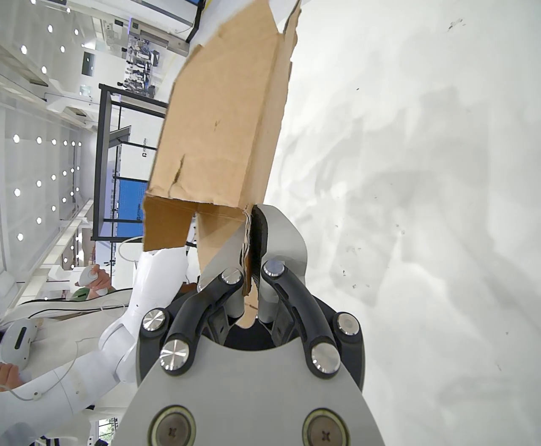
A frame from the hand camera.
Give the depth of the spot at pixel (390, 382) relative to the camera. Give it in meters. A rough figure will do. Roughly 0.21m
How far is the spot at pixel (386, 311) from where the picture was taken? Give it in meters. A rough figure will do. Roughly 0.23m
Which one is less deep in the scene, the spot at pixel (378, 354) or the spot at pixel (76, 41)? The spot at pixel (378, 354)
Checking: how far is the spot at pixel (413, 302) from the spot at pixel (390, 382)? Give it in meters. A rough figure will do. Roughly 0.10m
